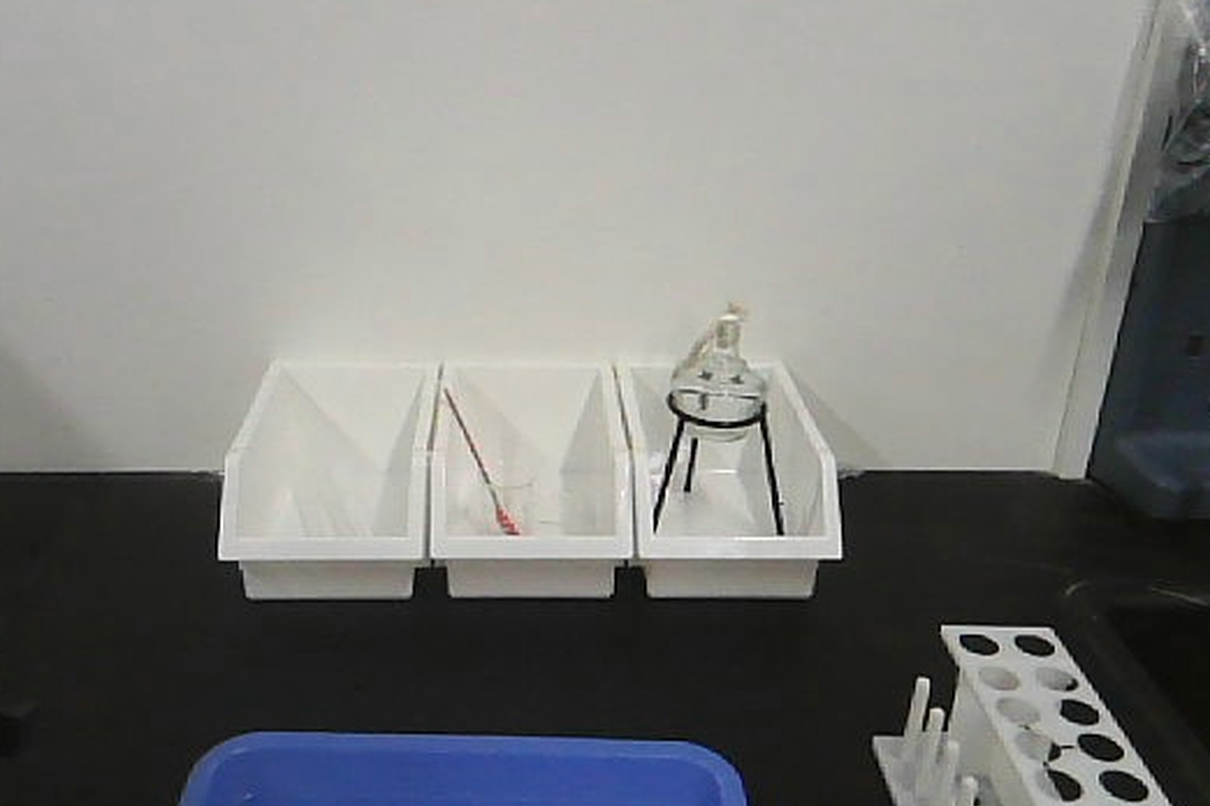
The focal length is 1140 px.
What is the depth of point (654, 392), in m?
1.039
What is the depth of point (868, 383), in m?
1.052
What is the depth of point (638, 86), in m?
0.944
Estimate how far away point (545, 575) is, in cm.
88.9
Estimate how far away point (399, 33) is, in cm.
92.6
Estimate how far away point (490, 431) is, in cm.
105.9
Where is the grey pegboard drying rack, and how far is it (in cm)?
(1197, 279), 98.2 cm
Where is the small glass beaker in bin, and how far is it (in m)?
(513, 499), 1.015 m
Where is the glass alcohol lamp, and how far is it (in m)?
(715, 387), 0.937 m
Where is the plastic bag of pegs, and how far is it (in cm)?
(1208, 151), 87.5 cm
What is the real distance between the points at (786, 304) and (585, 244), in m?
0.190
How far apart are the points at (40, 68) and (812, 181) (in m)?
0.653
